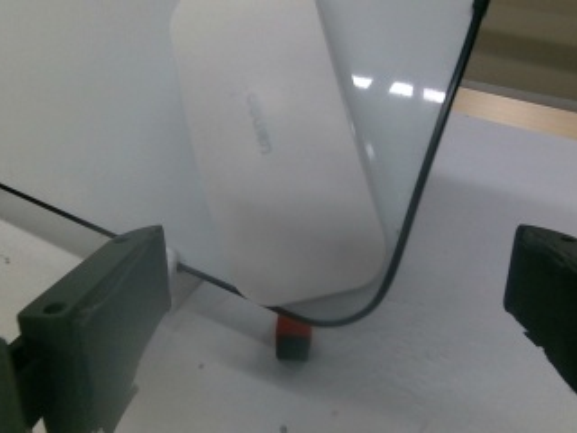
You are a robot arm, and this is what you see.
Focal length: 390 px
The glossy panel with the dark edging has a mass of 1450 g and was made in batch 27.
1. is the spot seen at (282, 154) closer than 0.07 metres to the camera
True or false?
False
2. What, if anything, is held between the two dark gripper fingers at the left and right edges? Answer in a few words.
Nothing; the fingers are apart
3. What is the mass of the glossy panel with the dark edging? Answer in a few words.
1450 g
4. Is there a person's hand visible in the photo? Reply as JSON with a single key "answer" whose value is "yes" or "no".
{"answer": "no"}
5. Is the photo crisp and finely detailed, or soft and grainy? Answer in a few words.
Soft and grainy
6. How far away from the viewer does the spot at pixel (543, 374) sit? A rough figure will do.
About 0.18 metres
